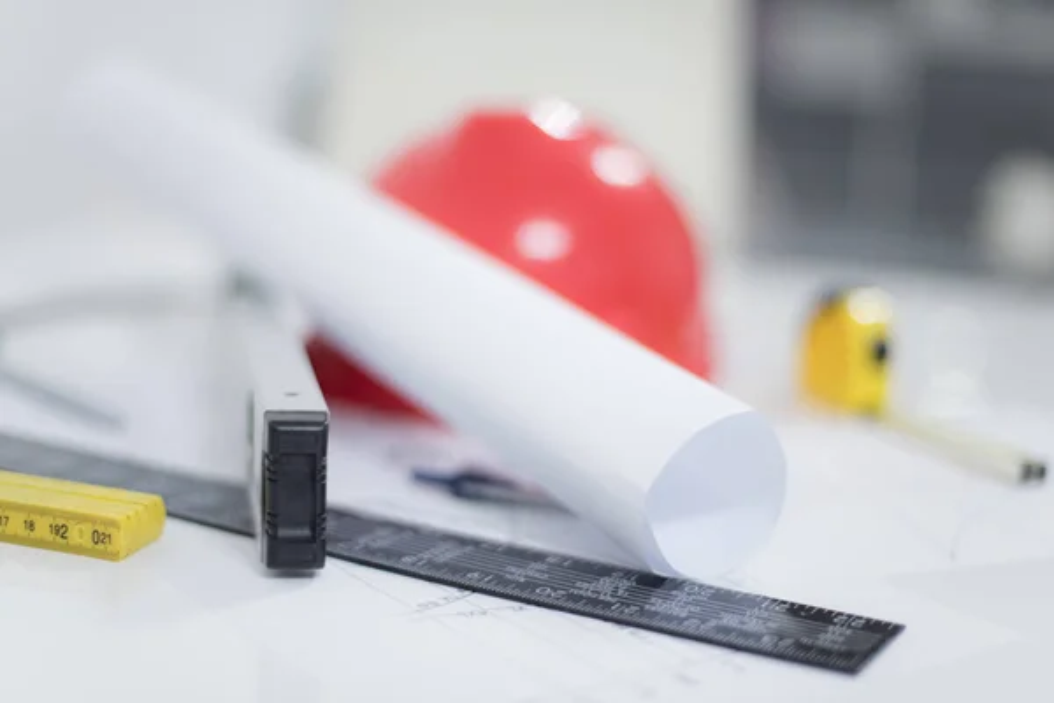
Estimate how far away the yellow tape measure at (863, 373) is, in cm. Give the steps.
Opposite edges: (800, 365), (1048, 468)
True span ≈ 13.9 cm
Span in the image = sqrt((1048 - 800)^2 + (468 - 365)^2) = 269 px
Focal length ≈ 2410 px
Distance from the camera = focal length * true span / span in the image = 2410 * 13.9 / 269 = 124.5 cm
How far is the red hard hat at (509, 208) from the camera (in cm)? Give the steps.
Opposite edges: (306, 346), (709, 344)
True span ≈ 20.3 cm
Span in the image = sqrt((709 - 306)^2 + (346 - 344)^2) = 403 px
Distance from the camera = focal length * true span / span in the image = 2410 * 20.3 / 403 = 121.4 cm
